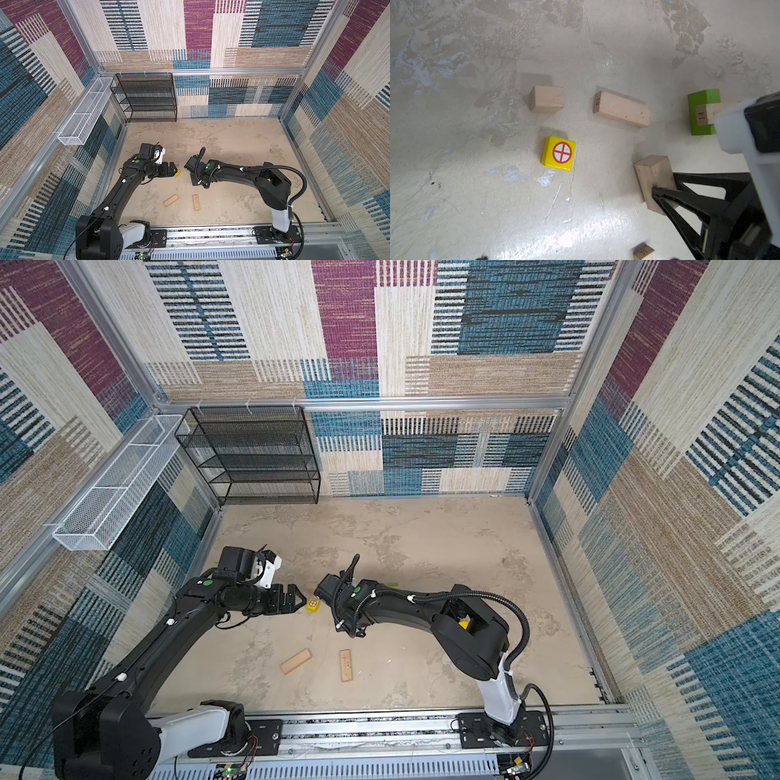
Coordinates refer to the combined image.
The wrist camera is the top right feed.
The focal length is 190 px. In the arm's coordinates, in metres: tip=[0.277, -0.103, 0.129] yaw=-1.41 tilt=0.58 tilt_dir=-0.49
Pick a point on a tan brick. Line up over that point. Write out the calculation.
Tan brick: pixel (652, 174)
Where the gripper would land: (534, 189)
Gap right in the image ≈ 0.129 m
Gap up in the image ≈ 0.012 m
Image right, in the arm's axes = (cos(yaw), sin(yaw)) = (cos(-1.41), sin(-1.41)) = (0.160, -0.987)
Image up, in the arm's axes = (-sin(yaw), cos(yaw)) = (0.987, 0.160)
Move = gap right * image right + gap up * image up = 0.129 * (0.160, -0.987) + 0.012 * (0.987, 0.160) = (0.032, -0.125) m
Goal = tip + move = (0.277, -0.103) + (0.032, -0.125) = (0.309, -0.228) m
Distance to move = sqrt(0.032^2 + (-0.125)^2) = 0.129 m
Lined up before moving (within 0.02 m)? 0.129 >= 0.02, so no
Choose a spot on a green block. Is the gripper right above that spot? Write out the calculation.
Green block: pixel (700, 96)
Where the gripper would land: (534, 189)
Gap right in the image ≈ 0.237 m
Gap up in the image ≈ 0.106 m
Image right, in the arm's axes = (cos(yaw), sin(yaw)) = (cos(-1.41), sin(-1.41)) = (0.160, -0.987)
Image up, in the arm's axes = (-sin(yaw), cos(yaw)) = (0.987, 0.160)
Move = gap right * image right + gap up * image up = 0.237 * (0.160, -0.987) + 0.106 * (0.987, 0.160) = (0.143, -0.217) m
Goal = tip + move = (0.277, -0.103) + (0.143, -0.217) = (0.420, -0.320) m
Distance to move = sqrt(0.143^2 + (-0.217)^2) = 0.260 m
Lined up (within 0.02 m)? 0.260 >= 0.02, so no
